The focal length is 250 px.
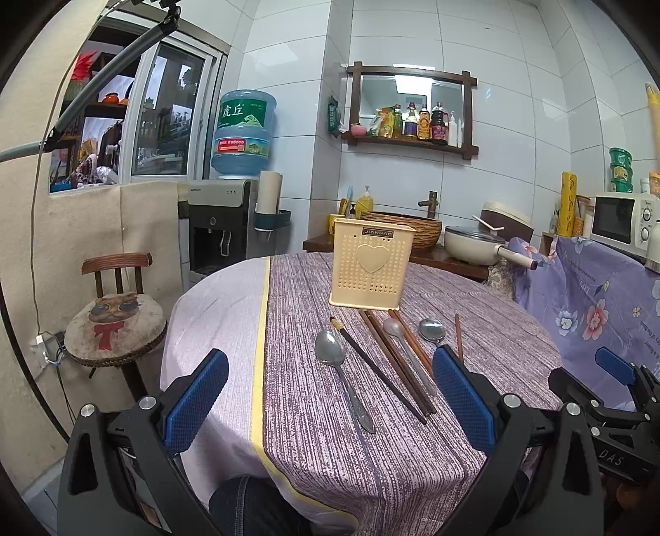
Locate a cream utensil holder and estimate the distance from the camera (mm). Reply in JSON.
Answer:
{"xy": [372, 269], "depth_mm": 436}

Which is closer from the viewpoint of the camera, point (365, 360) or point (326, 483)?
point (326, 483)

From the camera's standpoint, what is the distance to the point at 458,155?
1.158 meters

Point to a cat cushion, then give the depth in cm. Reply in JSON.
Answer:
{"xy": [115, 322], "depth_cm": 45.6}

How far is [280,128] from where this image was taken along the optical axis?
1.025 meters

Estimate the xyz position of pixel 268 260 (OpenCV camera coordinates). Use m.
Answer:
(-0.177, -0.047, 0.708)

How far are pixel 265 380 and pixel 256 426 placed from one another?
65mm

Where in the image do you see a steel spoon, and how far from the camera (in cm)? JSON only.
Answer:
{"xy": [338, 373], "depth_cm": 28.0}

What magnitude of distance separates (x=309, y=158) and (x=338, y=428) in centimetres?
106.6

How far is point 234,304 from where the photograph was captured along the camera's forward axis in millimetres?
421

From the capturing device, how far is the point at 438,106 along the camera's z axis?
3.380ft

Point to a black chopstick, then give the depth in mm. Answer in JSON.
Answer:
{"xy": [378, 371], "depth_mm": 287}

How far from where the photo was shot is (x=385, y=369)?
0.293 meters

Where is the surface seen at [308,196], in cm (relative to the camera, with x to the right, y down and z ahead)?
(-9.8, -35.5, 108.2)

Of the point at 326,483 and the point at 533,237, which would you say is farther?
the point at 533,237

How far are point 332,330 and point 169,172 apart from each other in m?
1.030

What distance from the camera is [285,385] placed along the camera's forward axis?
251 millimetres

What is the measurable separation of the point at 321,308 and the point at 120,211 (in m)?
0.817

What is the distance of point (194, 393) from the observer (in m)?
0.074

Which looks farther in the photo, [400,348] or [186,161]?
[186,161]

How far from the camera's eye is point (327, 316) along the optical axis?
417mm
